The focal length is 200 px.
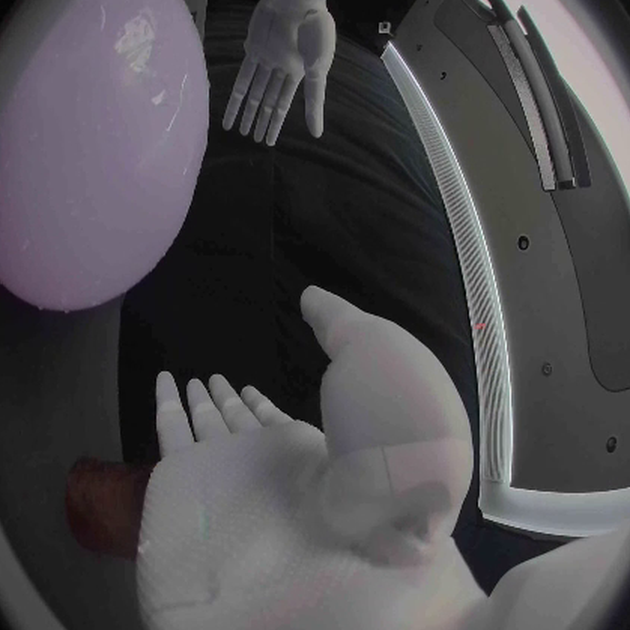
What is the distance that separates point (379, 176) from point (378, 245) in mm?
402

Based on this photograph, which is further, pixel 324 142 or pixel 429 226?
pixel 429 226

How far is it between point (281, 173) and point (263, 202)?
15.5 centimetres

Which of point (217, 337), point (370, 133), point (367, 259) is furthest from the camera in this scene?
point (370, 133)

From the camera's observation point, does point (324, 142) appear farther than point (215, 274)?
Yes

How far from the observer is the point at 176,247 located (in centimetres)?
55.7

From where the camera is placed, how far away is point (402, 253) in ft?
3.215

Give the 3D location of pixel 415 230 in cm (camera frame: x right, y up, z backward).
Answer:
(59.4, 40.0, -107.6)

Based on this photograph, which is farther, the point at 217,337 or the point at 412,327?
the point at 412,327

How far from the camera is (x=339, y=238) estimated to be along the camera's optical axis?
2.662ft

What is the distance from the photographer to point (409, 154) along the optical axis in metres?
1.262

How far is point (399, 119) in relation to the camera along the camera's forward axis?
1340 millimetres

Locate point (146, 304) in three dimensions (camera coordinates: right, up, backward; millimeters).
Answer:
(-518, 30, -495)

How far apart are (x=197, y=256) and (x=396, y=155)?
1.323 m

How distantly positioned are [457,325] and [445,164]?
101.0 cm

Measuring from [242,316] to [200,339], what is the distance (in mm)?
142

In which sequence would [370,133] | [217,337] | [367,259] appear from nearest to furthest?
[217,337] < [367,259] < [370,133]

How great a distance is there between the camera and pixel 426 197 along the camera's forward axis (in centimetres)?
121.6

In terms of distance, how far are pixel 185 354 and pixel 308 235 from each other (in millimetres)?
544

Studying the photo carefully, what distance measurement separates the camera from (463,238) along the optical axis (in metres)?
1.177

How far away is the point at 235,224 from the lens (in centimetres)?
64.8

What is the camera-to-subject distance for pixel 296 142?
0.836 metres

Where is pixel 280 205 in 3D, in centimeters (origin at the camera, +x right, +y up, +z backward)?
(-13.1, 33.9, -73.1)
